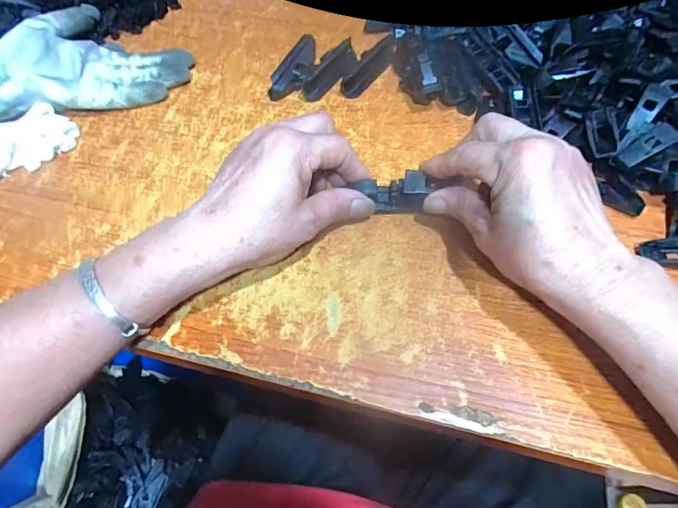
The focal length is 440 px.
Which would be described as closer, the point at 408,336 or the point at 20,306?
the point at 20,306

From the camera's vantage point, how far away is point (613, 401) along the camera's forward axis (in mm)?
255

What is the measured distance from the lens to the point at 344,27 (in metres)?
0.441

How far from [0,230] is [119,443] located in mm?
529

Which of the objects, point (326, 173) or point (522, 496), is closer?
point (326, 173)

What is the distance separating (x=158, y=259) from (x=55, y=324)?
5.8cm

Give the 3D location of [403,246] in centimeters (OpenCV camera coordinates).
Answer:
(4.6, -0.5, 31.1)

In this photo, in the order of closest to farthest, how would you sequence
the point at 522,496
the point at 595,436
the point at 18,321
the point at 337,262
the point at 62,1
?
the point at 18,321 → the point at 595,436 → the point at 337,262 → the point at 522,496 → the point at 62,1

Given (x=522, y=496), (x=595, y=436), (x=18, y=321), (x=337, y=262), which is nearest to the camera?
(x=18, y=321)

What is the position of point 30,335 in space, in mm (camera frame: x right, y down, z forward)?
(-154, 41, 220)

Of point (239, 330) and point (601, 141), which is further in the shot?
point (601, 141)

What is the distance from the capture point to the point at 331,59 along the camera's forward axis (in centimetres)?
39.5

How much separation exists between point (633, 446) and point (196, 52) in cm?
46.2

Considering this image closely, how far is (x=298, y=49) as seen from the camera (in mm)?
397

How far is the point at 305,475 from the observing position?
15.06 inches

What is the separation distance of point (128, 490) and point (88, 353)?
0.552m

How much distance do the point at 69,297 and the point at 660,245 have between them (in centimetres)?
36.8

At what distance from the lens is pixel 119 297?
0.766ft

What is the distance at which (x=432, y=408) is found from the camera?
0.841 feet

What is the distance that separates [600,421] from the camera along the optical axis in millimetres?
250

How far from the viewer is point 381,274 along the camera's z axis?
0.301 m

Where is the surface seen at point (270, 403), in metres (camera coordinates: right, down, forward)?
(-0.060, 0.132, 0.389)
